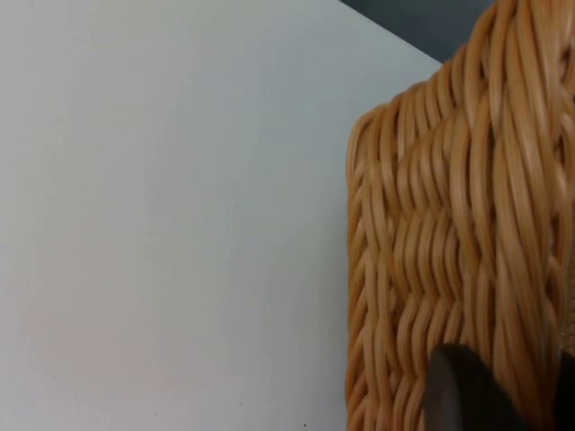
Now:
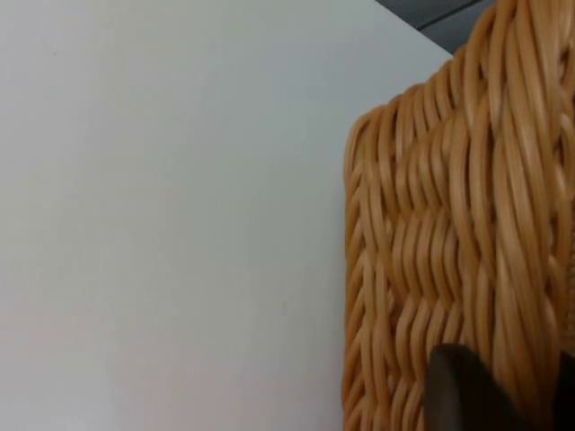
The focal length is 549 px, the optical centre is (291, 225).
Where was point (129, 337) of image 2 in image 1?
[10, 275]
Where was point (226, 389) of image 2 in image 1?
[116, 318]
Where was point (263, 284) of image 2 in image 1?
[148, 221]
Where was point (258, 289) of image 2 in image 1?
[143, 226]
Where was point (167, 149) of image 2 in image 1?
[36, 95]
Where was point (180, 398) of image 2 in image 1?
[68, 328]
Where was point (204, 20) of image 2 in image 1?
out of view
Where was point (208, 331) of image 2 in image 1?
[93, 267]
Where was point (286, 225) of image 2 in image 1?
[169, 165]
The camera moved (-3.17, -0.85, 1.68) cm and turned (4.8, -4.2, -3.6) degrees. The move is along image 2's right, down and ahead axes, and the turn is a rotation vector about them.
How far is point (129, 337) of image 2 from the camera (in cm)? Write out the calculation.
In image 1: (10, 275)
Lens distortion: small
With the camera's turn undone = (10, 275) rotated by (-4.8, 4.2, 3.6) degrees = (53, 303)
Shift in x = 53 − 129 = -76 px
Pixels from centre = 53 − 291 = -238 px
Depth = (focal length × move right − pixels from centre × move ahead) / shift = (549 × (-3.17) − (-238) × 1.68) / (-76) = (-1740.33 − (-399.84)) / (-76) = -1340.49 / (-76) = 17.6 cm
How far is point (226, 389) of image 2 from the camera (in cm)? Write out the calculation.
In image 1: (116, 318)
Lens distortion: small
With the camera's turn undone = (116, 318) rotated by (-4.8, 4.2, 3.6) degrees = (150, 354)
Shift in x = 150 − 226 = -76 px
Pixels from centre = 150 − 291 = -141 px
Depth = (focal length × move right − pixels from centre × move ahead) / shift = (549 × (-3.17) − (-141) × 1.68) / (-76) = (-1740.33 − (-236.88)) / (-76) = -1503.45 / (-76) = 19.8 cm
